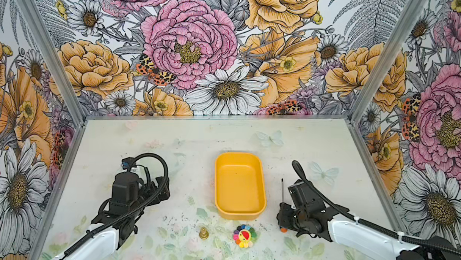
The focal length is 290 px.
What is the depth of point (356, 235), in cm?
56.9
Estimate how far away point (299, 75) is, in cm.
112.1
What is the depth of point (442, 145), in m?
0.824
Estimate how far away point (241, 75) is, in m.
1.114
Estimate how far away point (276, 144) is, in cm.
115.6
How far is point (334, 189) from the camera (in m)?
1.026
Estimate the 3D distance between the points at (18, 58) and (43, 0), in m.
0.200
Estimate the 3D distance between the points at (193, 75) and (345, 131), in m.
0.681
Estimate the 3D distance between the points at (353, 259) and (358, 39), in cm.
72.9
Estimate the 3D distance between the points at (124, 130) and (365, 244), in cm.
95.5
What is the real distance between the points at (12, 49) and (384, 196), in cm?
132.0
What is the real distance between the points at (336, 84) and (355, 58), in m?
0.124
